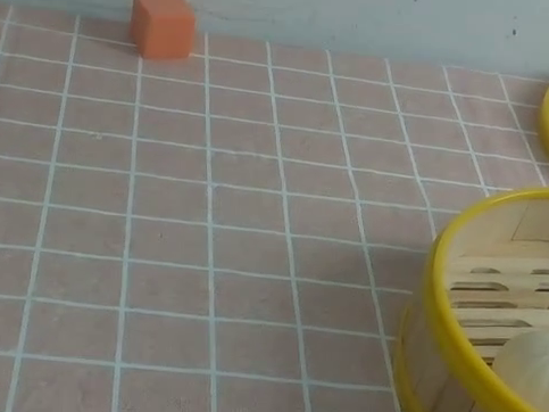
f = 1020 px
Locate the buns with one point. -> (548, 378)
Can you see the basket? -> Yes.
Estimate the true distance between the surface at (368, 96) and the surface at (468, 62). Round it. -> 10 cm.
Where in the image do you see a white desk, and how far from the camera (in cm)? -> No white desk in this image.
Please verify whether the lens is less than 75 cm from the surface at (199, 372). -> Yes.
